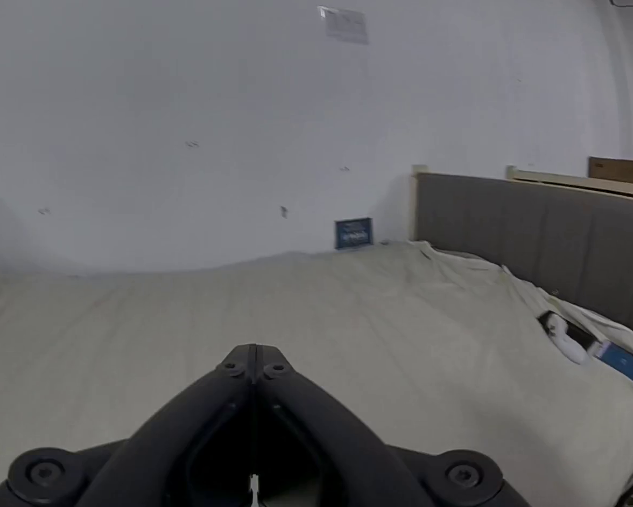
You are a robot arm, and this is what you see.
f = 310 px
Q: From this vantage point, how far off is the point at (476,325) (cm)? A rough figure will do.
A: roughly 66 centimeters
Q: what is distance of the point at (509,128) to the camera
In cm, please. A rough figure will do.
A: roughly 156 centimeters
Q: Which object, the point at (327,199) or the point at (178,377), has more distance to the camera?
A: the point at (327,199)
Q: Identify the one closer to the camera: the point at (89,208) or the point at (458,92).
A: the point at (89,208)
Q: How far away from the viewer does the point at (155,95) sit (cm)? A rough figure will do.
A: roughly 91 centimeters
